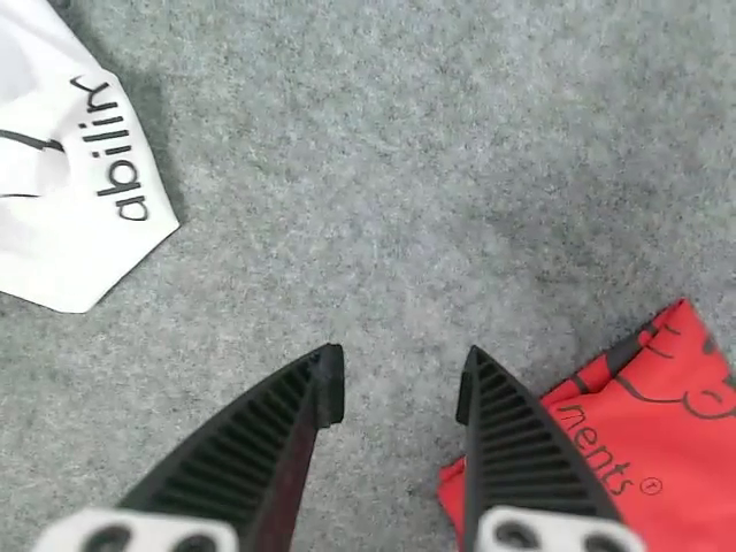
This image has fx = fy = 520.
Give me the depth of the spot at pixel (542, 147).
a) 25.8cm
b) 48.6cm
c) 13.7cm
a

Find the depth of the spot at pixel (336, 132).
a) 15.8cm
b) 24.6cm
b

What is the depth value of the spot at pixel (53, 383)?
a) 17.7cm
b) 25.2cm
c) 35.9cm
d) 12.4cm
b

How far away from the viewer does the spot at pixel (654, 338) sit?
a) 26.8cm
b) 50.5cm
a

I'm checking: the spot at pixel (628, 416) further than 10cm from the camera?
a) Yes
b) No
a

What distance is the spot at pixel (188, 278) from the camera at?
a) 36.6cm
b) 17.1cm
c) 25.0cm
c

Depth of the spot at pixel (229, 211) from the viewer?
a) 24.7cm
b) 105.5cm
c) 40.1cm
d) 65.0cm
a

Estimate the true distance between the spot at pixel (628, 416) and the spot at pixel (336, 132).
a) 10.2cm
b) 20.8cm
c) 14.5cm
b

